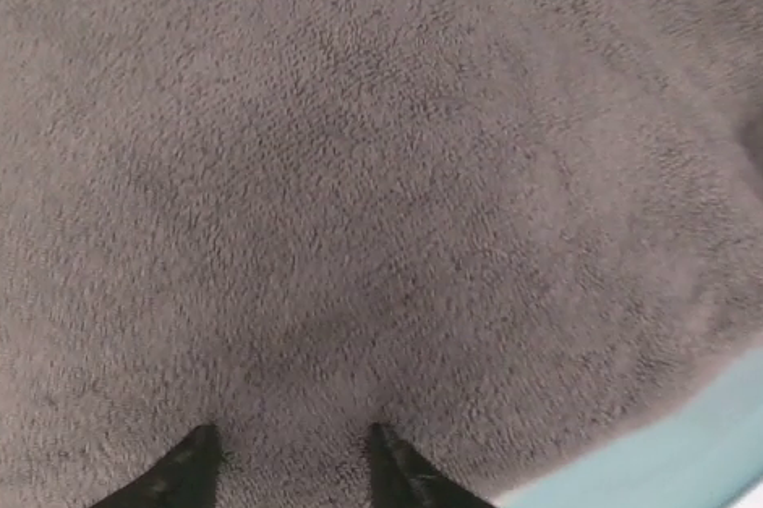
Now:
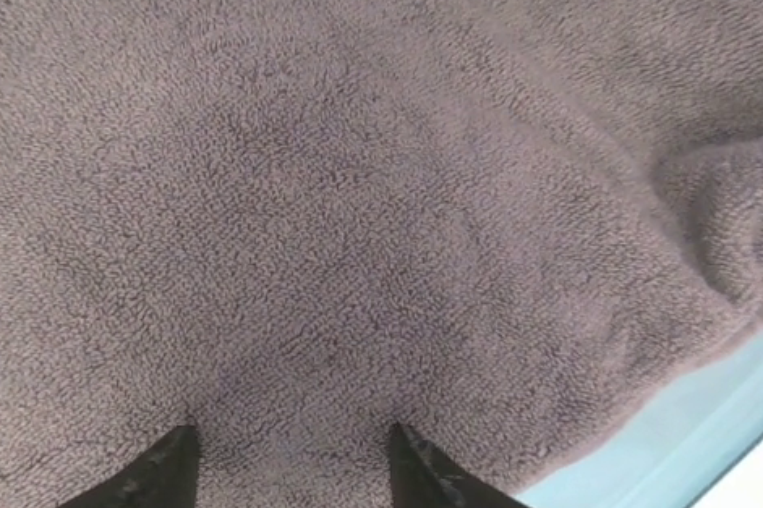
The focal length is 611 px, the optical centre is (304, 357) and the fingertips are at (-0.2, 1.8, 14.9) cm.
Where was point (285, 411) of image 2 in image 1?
[353, 351]
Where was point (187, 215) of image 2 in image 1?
[270, 134]
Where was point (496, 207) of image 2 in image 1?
[587, 154]
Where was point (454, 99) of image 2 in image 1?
[548, 40]
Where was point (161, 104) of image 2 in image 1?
[250, 14]
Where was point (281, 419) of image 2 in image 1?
[347, 360]
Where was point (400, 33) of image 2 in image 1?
out of view
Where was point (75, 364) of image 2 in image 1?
[138, 287]
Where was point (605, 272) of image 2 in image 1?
[692, 231]
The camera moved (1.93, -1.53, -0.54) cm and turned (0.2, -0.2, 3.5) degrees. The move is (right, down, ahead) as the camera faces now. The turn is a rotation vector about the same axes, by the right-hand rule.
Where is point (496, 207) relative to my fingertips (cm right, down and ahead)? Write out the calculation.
In image 1: (587, 154)
Lens distortion: small
Without the rotation = (587, 154) rotated by (-0.2, 0.2, -3.5) degrees = (576, 139)
Shift in x = 576 - 496 = 80 px
Pixels from centre = 576 - 304 = 272 px
Depth = (focal length × move right - pixels from centre × move ahead) / shift = (611 × 1.93 - 272 × (-0.54)) / 80 = (1179.23 - (-146.88)) / 80 = 1326.11 / 80 = 16.6 cm
Right of the camera = (x - centre x) × depth / focal length = (496 - 304) × 16.6 / 611 = 5.2 cm
Down from the camera = (y - centre y) × depth / focal length = (207 - 357) × 16.6 / 611 = -4.1 cm
Offset = (right, down, depth) - fingertips = (5.2, -4.1, 16.6) - (-0.2, 1.8, 14.9) = (5.4, -5.9, 1.7) cm
Is that point where the fingertips would close? no
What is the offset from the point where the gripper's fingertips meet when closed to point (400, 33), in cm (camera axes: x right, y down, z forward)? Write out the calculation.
In image 1: out of view, so can't triangulate
Estimated depth ≈ 15.3 cm
Right of the camera = (x - centre x) × depth / focal length = (400 - 304) × 15.3 / 611 = 2.4 cm
Down from the camera = (y - centre y) × depth / focal length = (33 - 357) × 15.3 / 611 = -8.1 cm
Offset = (right, down, depth) - fingertips = (2.4, -8.1, 15.3) - (-0.2, 1.8, 14.9) = (2.6, -9.9, 0.4) cm
Is that point where the fingertips would close? no
